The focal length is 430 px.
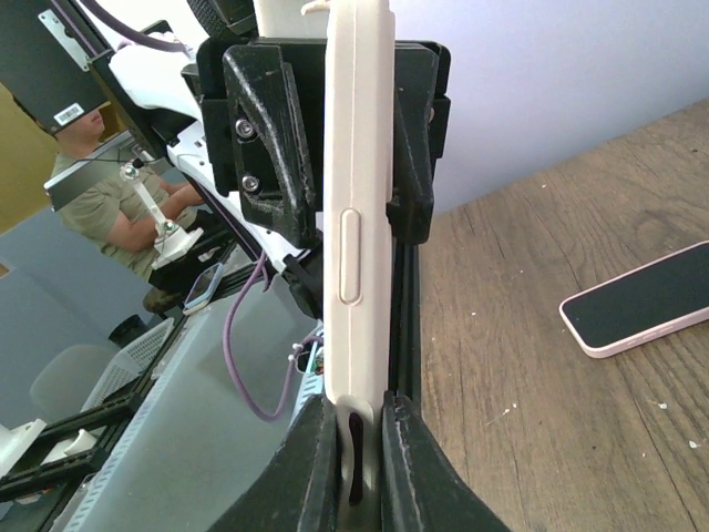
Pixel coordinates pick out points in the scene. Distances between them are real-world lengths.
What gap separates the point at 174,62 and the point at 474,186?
0.55m

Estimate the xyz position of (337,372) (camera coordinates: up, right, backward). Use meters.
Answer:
(-0.021, -0.003, -0.085)

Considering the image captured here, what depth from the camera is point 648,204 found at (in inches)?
19.36

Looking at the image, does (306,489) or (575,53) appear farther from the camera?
(575,53)

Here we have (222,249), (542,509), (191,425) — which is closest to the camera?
(542,509)

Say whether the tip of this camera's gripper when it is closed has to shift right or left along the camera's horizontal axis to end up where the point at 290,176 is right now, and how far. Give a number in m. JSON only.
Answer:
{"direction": "left", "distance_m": 0.018}

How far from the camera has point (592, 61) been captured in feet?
2.11

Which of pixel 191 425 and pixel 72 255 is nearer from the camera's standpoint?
pixel 191 425

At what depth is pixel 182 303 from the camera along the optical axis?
165.1 cm

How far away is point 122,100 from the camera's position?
451 mm

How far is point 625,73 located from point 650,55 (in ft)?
0.12

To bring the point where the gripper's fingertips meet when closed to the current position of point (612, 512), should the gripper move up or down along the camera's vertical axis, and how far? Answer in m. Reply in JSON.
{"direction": "down", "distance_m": 0.129}

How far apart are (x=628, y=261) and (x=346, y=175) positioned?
1.508 ft

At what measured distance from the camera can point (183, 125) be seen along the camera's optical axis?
486 mm

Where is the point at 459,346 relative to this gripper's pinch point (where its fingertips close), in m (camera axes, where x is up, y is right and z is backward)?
(-0.054, 0.116, -0.381)

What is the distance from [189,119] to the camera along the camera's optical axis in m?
0.49

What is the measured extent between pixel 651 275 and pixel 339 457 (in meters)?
0.42

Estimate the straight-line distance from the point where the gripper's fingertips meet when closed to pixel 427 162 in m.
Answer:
0.07

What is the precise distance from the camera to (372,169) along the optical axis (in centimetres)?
8.3

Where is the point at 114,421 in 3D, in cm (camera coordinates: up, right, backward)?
(-28.5, -43.5, -78.4)

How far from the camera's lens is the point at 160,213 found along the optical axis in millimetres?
1269

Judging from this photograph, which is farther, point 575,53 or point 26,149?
point 26,149

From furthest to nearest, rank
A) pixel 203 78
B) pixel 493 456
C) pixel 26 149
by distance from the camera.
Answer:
1. pixel 26 149
2. pixel 493 456
3. pixel 203 78

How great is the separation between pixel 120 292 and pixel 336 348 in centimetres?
310.5

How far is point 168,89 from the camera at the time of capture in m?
0.39

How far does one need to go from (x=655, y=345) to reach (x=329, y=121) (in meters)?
0.39

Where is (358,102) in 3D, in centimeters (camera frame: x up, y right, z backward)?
(3.1, 0.1, -8.2)
